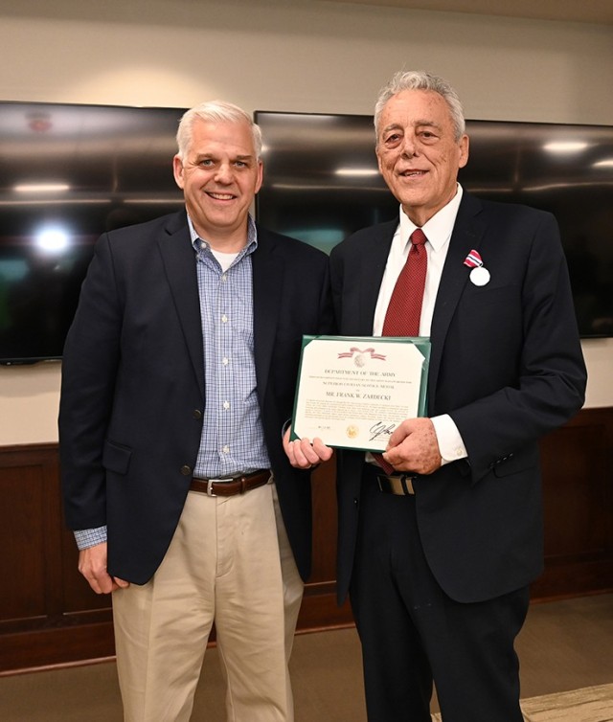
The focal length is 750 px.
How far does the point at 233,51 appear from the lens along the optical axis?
295 centimetres

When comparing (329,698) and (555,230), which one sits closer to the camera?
(555,230)

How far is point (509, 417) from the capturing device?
5.27 feet

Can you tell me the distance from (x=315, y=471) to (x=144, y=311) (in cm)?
157

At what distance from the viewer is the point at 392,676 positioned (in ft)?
6.05

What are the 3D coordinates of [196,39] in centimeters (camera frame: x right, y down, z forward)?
(-43, -126, 292)

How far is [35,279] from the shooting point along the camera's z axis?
2.77 m

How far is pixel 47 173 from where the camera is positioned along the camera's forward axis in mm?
2750

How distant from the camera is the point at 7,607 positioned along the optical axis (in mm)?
2893

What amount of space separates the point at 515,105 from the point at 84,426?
2438 mm

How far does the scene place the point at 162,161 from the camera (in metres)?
2.85

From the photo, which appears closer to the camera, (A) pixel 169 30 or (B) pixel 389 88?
(B) pixel 389 88

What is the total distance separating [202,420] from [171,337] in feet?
0.68

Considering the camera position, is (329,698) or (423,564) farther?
(329,698)

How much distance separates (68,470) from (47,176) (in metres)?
1.39

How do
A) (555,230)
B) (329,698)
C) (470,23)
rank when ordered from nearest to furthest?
(555,230) → (329,698) → (470,23)

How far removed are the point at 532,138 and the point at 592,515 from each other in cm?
176

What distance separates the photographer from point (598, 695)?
266 centimetres

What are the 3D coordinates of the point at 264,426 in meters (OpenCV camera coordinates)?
(-0.10, 0.16, 1.79)

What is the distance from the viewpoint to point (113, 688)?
2.78 metres

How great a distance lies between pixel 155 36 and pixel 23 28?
0.48 meters

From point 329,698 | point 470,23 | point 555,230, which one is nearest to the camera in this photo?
point 555,230

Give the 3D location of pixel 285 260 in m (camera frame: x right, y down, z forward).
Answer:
(-0.05, -0.26, 1.91)
